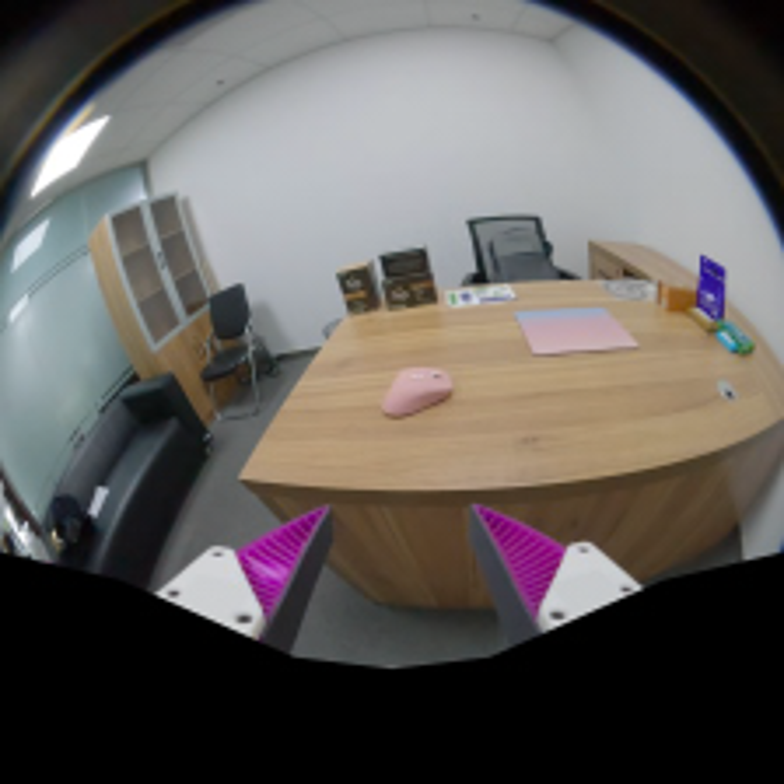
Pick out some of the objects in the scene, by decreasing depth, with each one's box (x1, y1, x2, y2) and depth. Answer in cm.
black chair: [200, 284, 280, 420]; 206.7 cm
black office chair: [462, 214, 578, 287]; 134.2 cm
wooden cabinet: [588, 242, 672, 280]; 116.6 cm
small brown box: [336, 262, 382, 315]; 87.6 cm
small brown box: [382, 273, 438, 312]; 84.5 cm
black box: [378, 248, 430, 276]; 80.6 cm
pink mouse pad: [514, 308, 637, 354]; 59.4 cm
pink computer mouse: [382, 368, 452, 416]; 49.3 cm

